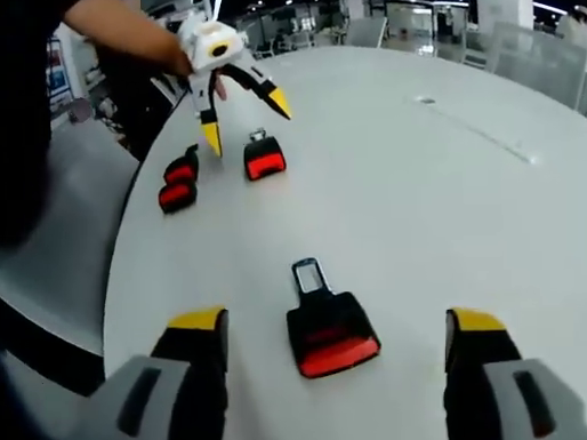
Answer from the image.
Operator: Give the range difference of point (254,82) relative to point (327,350). Use metres.
Robot: 0.183 m
Operator: Give the range difference of point (280,137) relative to point (391,200). Use metres.
Robot: 0.151 m
Operator: Give the range difference of point (258,39) relative to point (366,302). Use metres.
Robot: 4.783 m
Operator: Point (162,215): more than 0.1 m from the lens or not? Write 1 for yes and 0 for no.
Robot: 1
Operator: How far is point (391,200) from point (366,302) in metres?
Robot: 0.111 m
